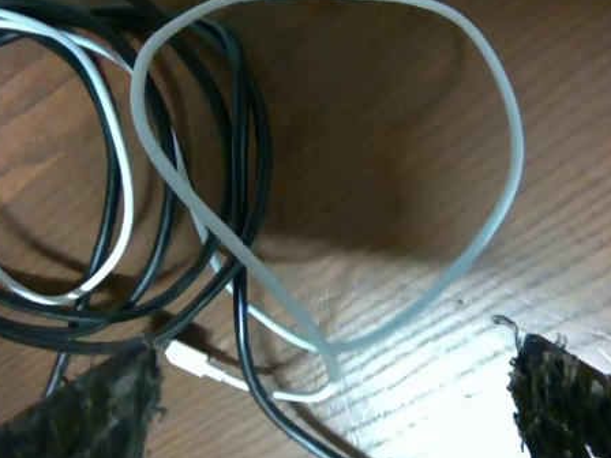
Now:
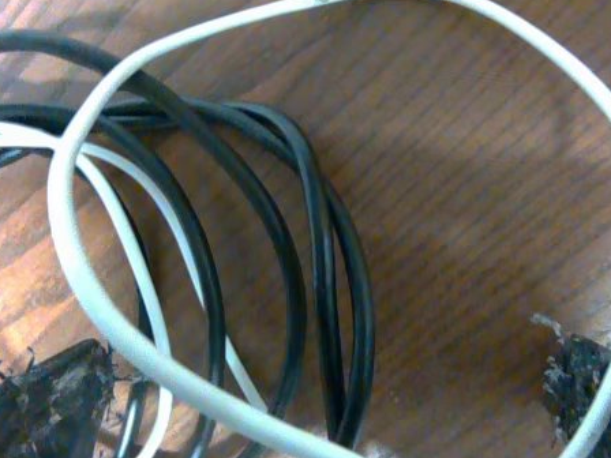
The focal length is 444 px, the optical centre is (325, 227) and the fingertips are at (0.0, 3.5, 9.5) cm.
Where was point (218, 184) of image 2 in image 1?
[176, 77]
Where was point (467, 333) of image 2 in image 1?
[340, 197]
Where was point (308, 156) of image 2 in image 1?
[243, 61]
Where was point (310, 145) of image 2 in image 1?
[243, 55]
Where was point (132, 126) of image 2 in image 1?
[113, 24]
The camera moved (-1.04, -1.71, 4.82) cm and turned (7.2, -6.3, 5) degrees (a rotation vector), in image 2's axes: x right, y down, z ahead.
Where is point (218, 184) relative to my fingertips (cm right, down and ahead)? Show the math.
Match in image 1: (176, 77)
Lens distortion: small
With the camera's turn undone = (176, 77) rotated by (-7.2, 6.3, -5) degrees = (223, 151)
Parallax in y = 151 − 184 = -33 px
Pixels from centre = 151 − 227 = -76 px
Depth = (focal length × move down − pixels from centre × move ahead) ÷ parallax = (444 × (-1.71) − (-76) × 4.82) ÷ (-33) = (-759.24 − (-366.32)) ÷ (-33) = -392.92 ÷ (-33) = 11.9 cm
Right of the camera = (x − centre x) × depth ÷ focal length = (218 − 325) × 11.9 ÷ 444 = -2.9 cm
Down from the camera = (y − centre y) × depth ÷ focal length = (184 − 227) × 11.9 ÷ 444 = -1.2 cm
Offset = (right, down, depth) − fingertips = (-2.9, -1.2, 11.9) − (0.0, 3.5, 9.5) = (-2.9, -4.7, 2.4) cm
Would the fingertips close on that exact spot? no
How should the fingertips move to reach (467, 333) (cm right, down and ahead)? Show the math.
Match in image 1: (340, 197)
Lens distortion: small
With the camera's turn undone = (340, 197) rotated by (-7.2, 6.3, -5) degrees = (389, 249)
Parallax in y = 249 − 333 = -84 px
Pixels from centre = 249 − 227 = 22 px
Depth = (focal length × move down − pixels from centre × move ahead) ÷ parallax = (444 × (-1.71) − 22 × 4.82) ÷ (-84) = (-759.24 − 106.04) ÷ (-84) = -865.28 ÷ (-84) = 10.3 cm
Right of the camera = (x − centre x) × depth ÷ focal length = (467 − 325) × 10.3 ÷ 444 = 3.3 cm
Down from the camera = (y − centre y) × depth ÷ focal length = (333 − 227) × 10.3 ÷ 444 = 2.5 cm
Offset = (right, down, depth) − fingertips = (3.3, 2.5, 10.3) − (0.0, 3.5, 9.5) = (3.3, -1.0, 0.8) cm
Would the fingertips close on that exact spot? maybe
